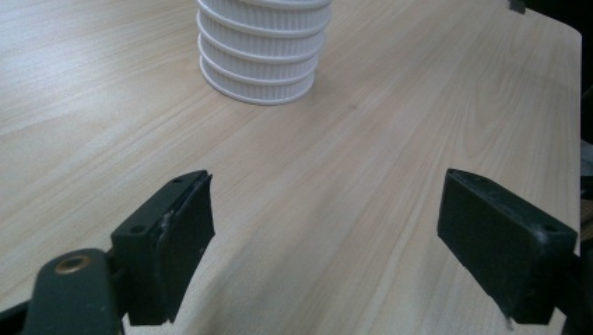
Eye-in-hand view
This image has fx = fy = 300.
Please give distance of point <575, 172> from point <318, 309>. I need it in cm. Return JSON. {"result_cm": 21.5}
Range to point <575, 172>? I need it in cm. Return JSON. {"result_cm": 21.0}
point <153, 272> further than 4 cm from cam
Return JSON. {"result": true}
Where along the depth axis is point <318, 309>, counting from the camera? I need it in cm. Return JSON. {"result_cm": 11.9}
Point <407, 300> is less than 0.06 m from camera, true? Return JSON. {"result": false}
